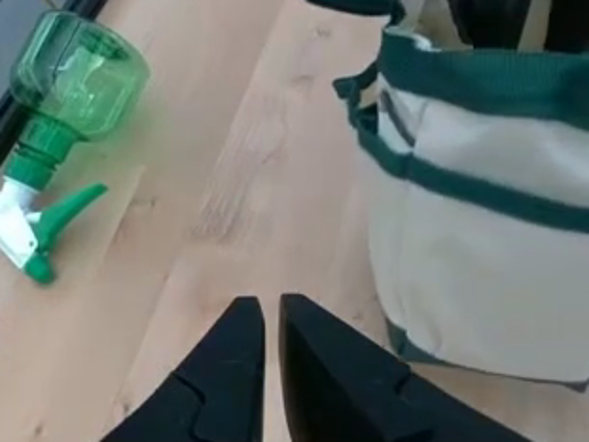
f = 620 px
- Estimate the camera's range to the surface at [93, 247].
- Roughly 389 millimeters
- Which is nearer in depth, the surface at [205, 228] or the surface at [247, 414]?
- The surface at [247, 414]
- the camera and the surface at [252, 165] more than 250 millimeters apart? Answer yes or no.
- Yes
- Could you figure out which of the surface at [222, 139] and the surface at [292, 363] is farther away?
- The surface at [222, 139]
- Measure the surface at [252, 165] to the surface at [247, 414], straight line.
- Roughly 360 millimeters
